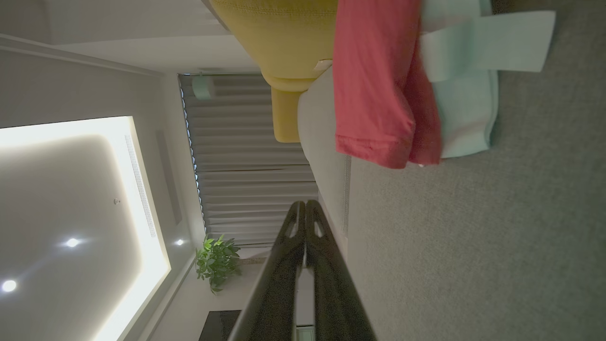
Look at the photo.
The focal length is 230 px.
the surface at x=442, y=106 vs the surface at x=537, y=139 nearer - The surface at x=537, y=139
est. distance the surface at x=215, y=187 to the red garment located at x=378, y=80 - 422.7 cm
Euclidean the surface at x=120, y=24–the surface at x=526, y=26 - 226.6 cm
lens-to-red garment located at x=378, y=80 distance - 15.4 cm
